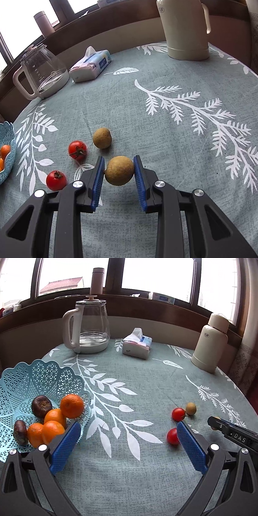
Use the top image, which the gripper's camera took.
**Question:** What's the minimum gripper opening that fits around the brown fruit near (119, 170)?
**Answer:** 2.4 cm.

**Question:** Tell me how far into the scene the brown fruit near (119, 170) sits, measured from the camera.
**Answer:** 10.3 cm.

